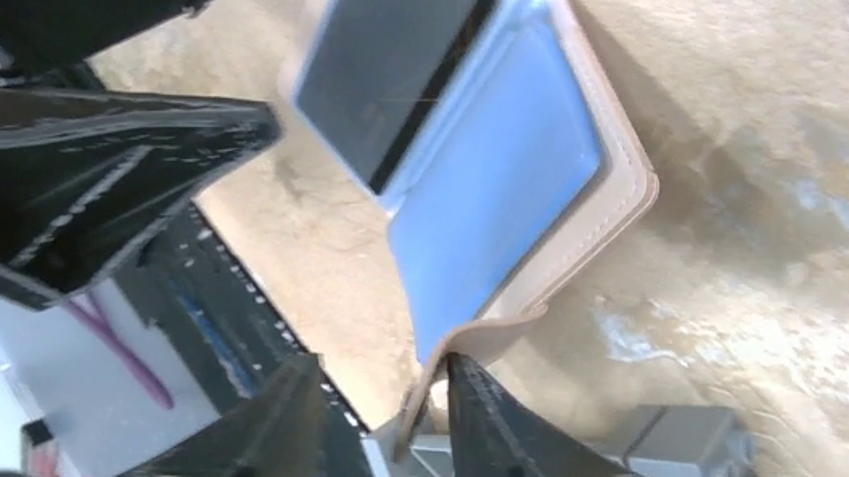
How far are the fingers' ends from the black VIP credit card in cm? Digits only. 12
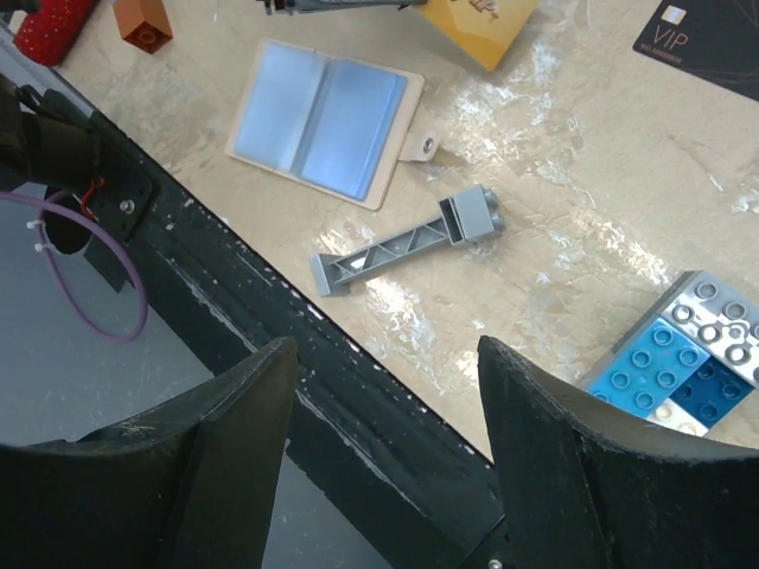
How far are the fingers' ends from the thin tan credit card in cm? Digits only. 23
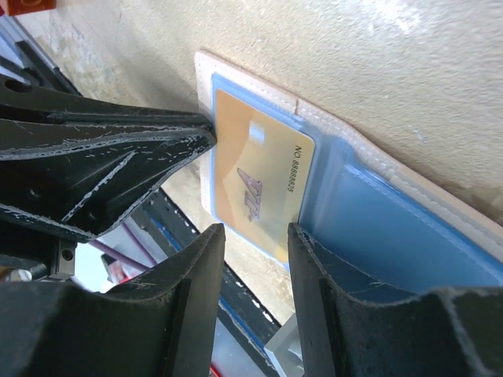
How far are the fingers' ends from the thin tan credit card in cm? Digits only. 4
